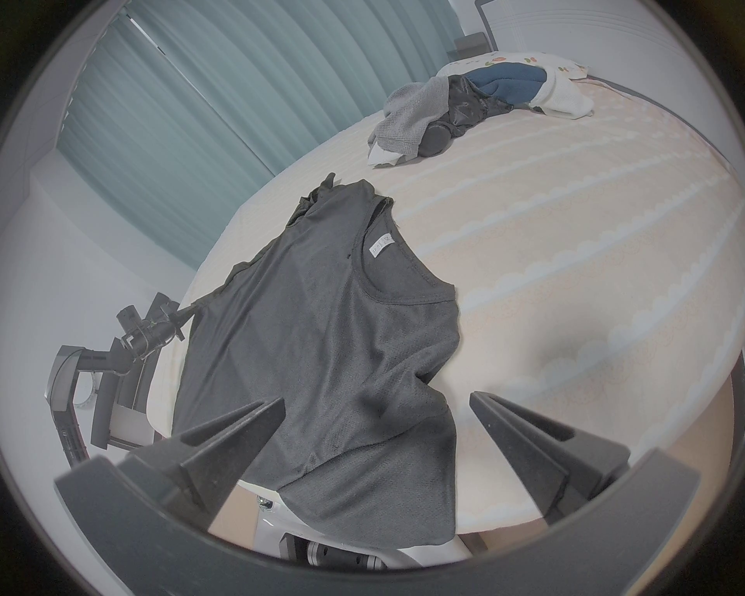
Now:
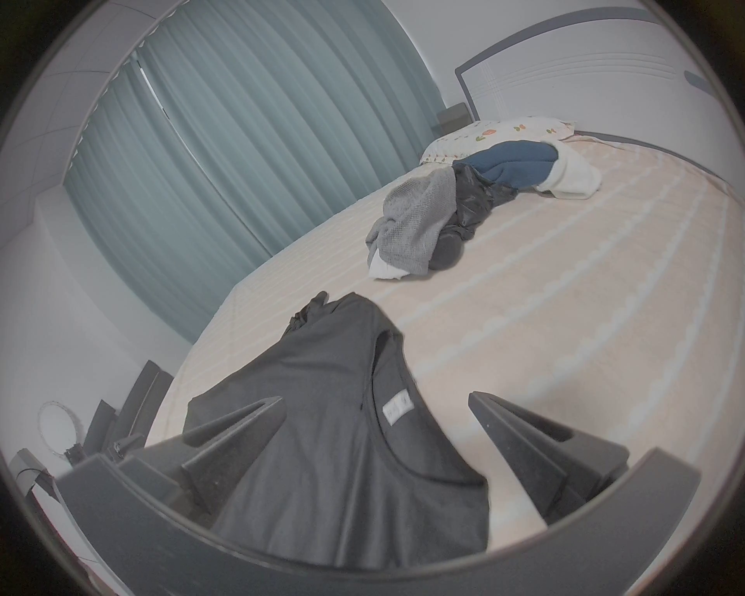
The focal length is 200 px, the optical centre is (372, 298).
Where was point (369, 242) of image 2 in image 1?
[371, 142]
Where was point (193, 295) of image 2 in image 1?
[198, 223]
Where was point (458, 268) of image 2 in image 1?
[445, 154]
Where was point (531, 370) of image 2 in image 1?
[489, 208]
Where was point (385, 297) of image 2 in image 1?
[380, 177]
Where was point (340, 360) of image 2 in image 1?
[338, 219]
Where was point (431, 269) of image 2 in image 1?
[421, 155]
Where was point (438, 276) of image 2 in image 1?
[426, 160]
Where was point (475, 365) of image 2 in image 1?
[444, 207]
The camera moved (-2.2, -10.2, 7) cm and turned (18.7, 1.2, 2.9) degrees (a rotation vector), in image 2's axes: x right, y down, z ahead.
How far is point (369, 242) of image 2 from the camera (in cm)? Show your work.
Match in image 1: (371, 142)
Lens distortion: too large to triangulate
Estimated depth ≈ 44.9 cm
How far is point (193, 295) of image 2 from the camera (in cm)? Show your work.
Match in image 1: (198, 223)
Lens distortion: too large to triangulate
Estimated depth ≈ 157.7 cm
